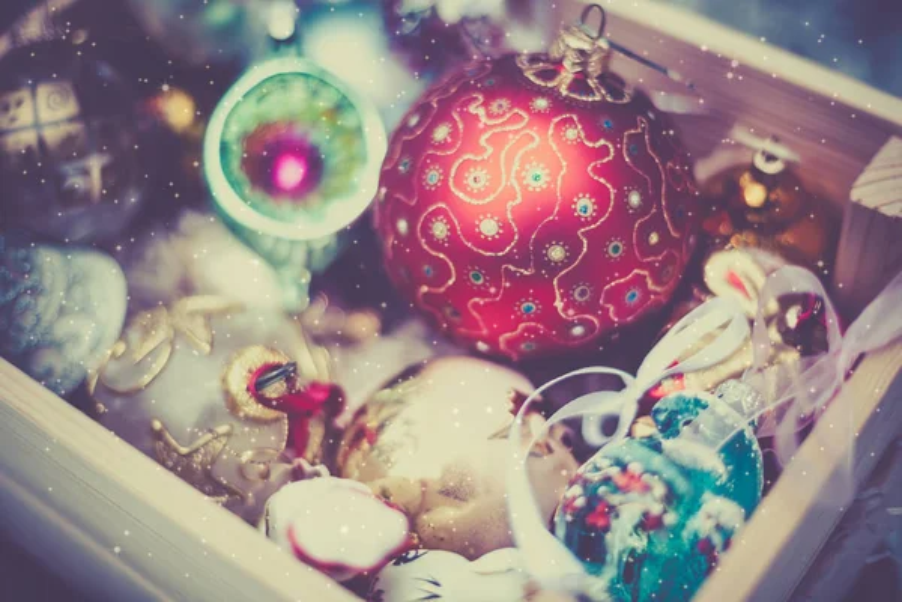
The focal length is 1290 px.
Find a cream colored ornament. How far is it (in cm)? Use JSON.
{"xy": [209, 396], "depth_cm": 34.8}
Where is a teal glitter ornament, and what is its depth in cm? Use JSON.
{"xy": [293, 164], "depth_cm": 33.3}
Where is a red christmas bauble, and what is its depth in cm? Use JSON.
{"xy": [534, 205], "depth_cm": 29.7}
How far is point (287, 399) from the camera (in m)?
0.346
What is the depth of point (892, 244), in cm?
33.1
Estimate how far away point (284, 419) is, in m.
0.349
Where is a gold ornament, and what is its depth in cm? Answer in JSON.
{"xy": [453, 453], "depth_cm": 32.8}
